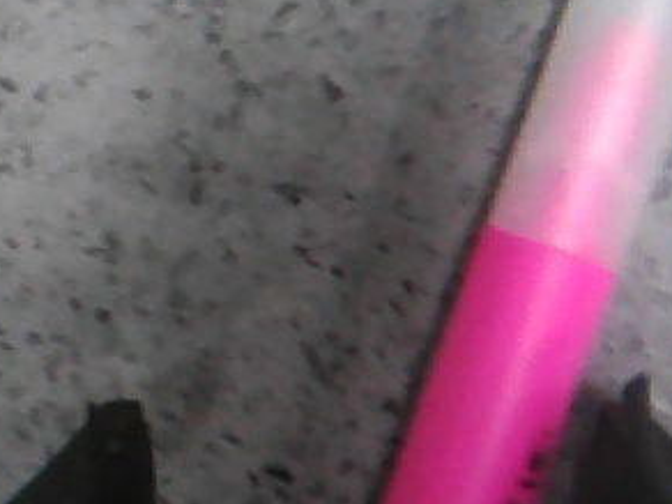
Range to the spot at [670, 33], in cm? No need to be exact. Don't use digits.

twelve centimetres

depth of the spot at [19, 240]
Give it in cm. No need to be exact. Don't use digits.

fifteen centimetres

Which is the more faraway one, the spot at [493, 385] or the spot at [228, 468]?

the spot at [228, 468]

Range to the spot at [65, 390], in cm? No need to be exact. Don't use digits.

fifteen centimetres

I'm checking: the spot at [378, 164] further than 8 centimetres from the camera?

yes

